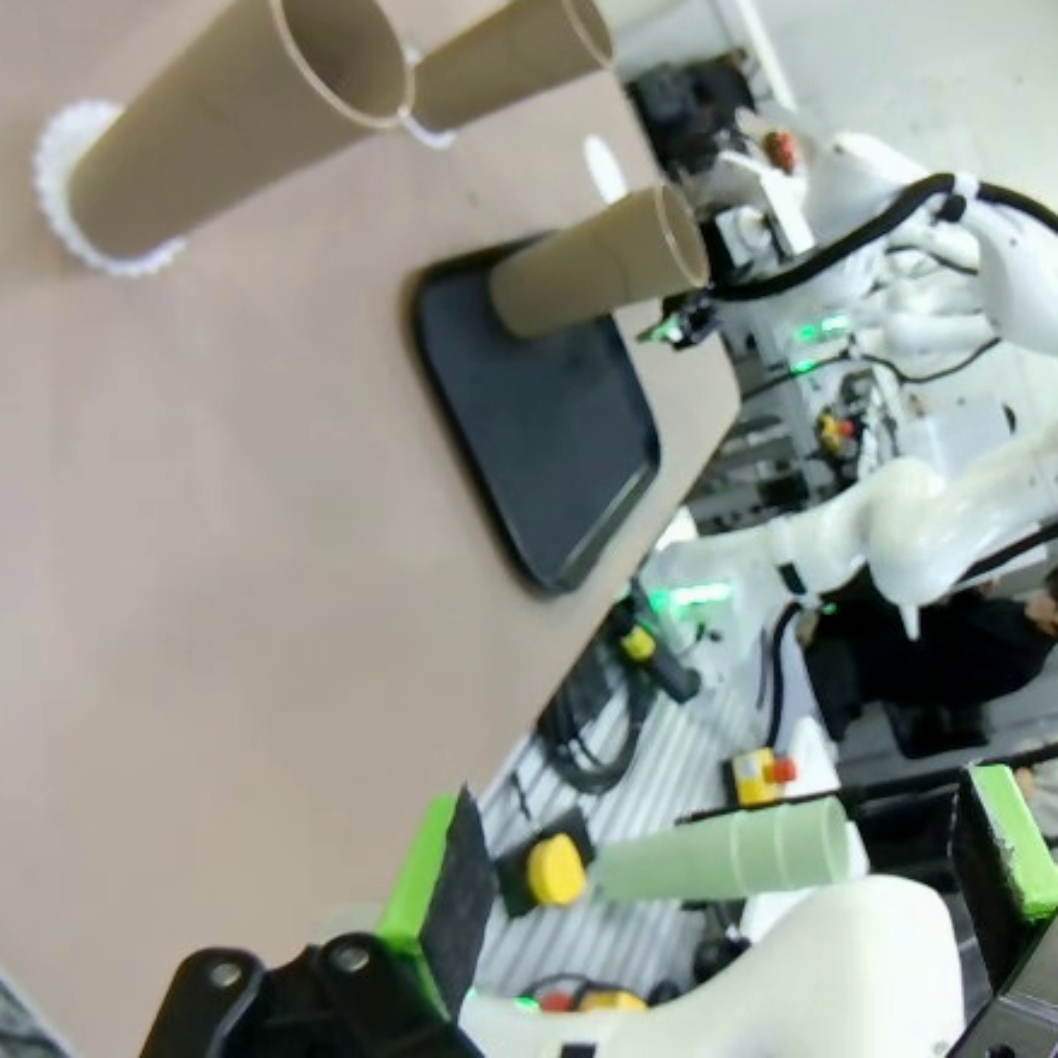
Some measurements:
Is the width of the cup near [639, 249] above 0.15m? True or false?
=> False
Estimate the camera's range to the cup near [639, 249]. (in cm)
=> Depth: 62.2cm.
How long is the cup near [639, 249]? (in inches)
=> About 6.7in.
